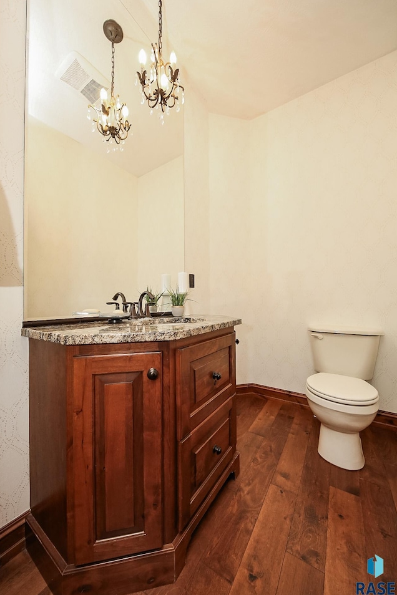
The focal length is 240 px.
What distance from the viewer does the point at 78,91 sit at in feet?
4.00

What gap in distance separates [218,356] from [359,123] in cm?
217

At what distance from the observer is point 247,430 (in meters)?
1.83

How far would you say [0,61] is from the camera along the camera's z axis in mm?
927

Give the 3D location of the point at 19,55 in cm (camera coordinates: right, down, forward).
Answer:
(-72, -98, 97)

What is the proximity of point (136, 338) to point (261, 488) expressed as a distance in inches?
44.2

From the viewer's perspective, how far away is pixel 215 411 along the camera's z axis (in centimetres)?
115

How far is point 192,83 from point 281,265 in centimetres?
171

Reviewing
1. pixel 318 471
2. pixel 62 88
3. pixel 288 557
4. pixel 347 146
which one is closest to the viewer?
pixel 288 557

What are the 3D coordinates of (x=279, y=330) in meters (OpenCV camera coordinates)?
(0.77, 0.32, 2.30)

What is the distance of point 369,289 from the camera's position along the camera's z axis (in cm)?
189

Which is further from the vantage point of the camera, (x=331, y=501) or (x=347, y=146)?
(x=347, y=146)

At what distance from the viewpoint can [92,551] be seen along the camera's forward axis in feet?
2.60

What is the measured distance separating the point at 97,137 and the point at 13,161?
0.50 meters

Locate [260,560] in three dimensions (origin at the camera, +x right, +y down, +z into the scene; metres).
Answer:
(0.23, 1.00, 0.91)

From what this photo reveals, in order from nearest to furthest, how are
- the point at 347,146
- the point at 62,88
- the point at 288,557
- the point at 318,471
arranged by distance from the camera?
the point at 288,557, the point at 62,88, the point at 318,471, the point at 347,146

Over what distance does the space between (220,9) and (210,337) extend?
1.99 meters

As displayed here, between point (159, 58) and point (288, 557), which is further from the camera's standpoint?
point (159, 58)

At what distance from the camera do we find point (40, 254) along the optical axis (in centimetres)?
107

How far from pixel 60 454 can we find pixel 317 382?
1.44 metres

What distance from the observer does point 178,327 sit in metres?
1.01

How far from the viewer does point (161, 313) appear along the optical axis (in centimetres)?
172

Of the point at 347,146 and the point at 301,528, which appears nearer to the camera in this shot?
the point at 301,528
